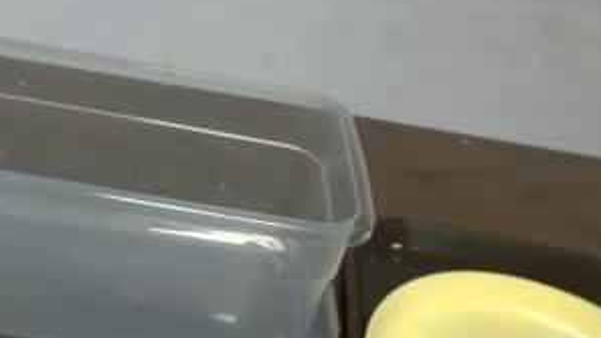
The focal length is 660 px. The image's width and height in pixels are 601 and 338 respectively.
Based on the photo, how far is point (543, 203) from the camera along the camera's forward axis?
0.552m

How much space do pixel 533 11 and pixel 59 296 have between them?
47.8 centimetres

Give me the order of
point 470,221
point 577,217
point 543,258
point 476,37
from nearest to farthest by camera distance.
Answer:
point 543,258
point 470,221
point 577,217
point 476,37

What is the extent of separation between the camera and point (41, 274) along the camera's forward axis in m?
0.282

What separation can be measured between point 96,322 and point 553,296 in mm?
262

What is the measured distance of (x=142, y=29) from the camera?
0.593 m

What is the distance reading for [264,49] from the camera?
0.606 metres

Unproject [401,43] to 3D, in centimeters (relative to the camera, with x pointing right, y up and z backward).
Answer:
(8.9, 11.2, -60.7)

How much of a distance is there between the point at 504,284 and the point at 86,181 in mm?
259

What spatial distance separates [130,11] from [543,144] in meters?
0.409

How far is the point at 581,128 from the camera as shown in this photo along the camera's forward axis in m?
0.651

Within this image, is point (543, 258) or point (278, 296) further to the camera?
point (543, 258)

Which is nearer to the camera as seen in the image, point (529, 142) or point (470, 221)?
point (470, 221)

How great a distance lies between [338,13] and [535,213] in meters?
0.236

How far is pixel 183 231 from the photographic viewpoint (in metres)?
0.265

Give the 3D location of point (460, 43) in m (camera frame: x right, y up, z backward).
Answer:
(0.140, 0.112, -0.609)

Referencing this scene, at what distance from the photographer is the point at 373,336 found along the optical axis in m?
0.336

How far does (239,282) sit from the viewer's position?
0.930 ft

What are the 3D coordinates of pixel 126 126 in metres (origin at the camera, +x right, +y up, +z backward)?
(-0.103, 0.025, -0.380)

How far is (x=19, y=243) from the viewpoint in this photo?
270 mm

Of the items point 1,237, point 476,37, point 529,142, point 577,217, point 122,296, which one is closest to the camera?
point 1,237

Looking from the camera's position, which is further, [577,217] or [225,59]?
[225,59]

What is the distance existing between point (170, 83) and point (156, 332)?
143 millimetres
